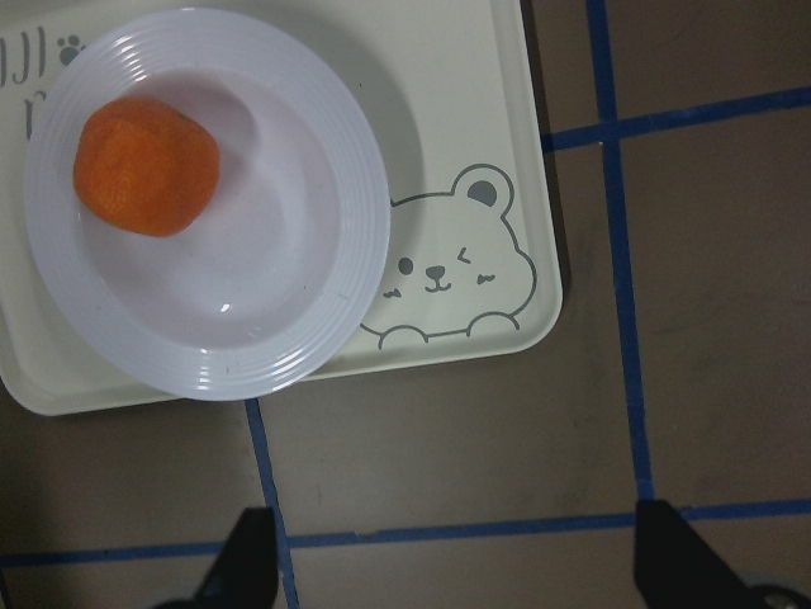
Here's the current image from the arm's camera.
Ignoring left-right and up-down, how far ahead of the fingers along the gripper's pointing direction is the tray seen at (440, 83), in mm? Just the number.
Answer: 193
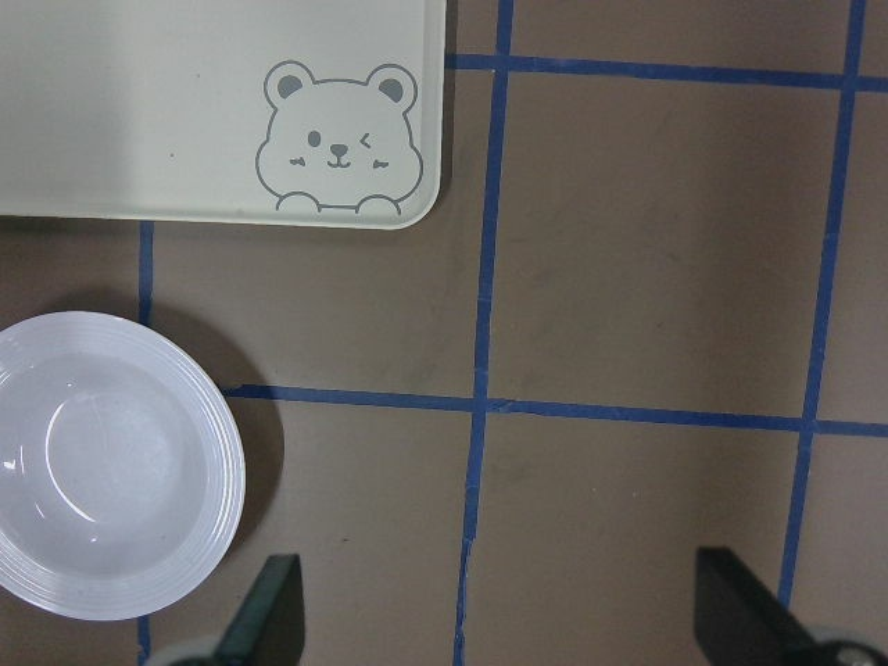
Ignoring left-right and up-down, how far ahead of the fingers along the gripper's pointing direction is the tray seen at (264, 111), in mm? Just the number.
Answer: 303
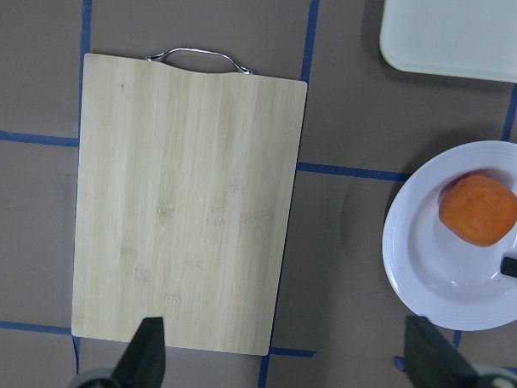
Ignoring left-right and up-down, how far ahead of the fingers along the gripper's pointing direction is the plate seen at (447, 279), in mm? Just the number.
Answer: 307
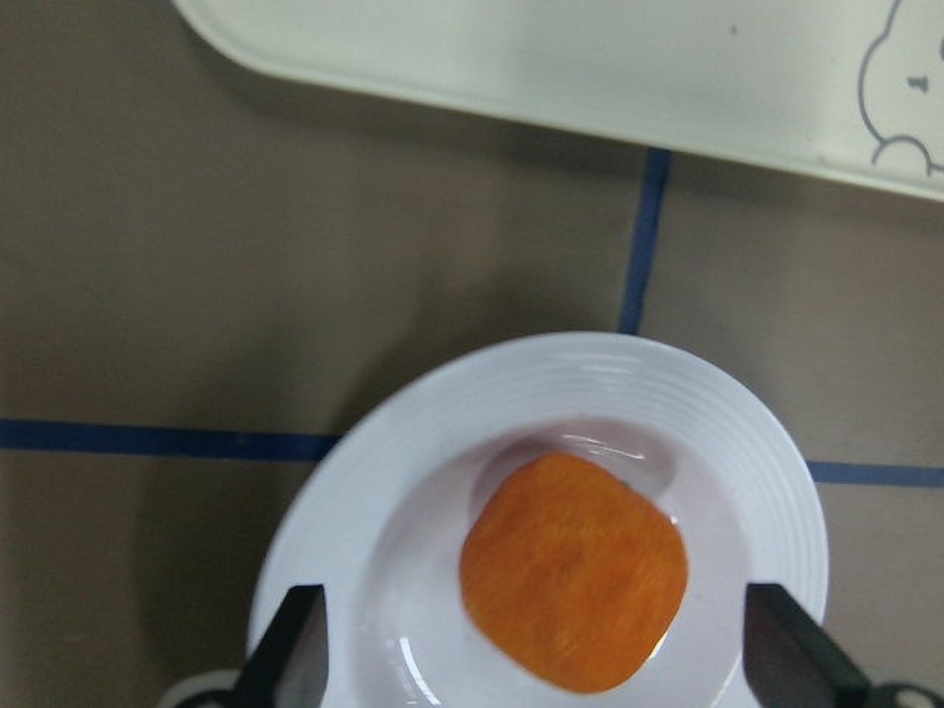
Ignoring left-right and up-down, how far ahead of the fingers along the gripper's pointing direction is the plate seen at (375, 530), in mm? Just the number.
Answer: 66
